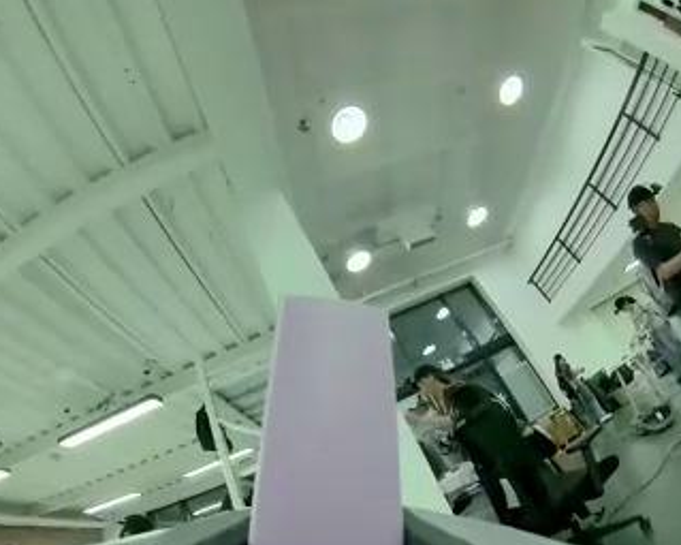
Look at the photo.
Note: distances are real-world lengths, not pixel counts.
If I drew a straight line from the spot at x=103, y=520 to the spot at x=282, y=65, how long would it be?
That's roughly 7.52 metres.
Between the spot at x=250, y=206 and the spot at x=282, y=125, how far is it?
Around 3.66 metres, point to point.
Am I right that the spot at x=103, y=520 is closer to the camera than the spot at x=509, y=214, or not? Return a boolean.
True
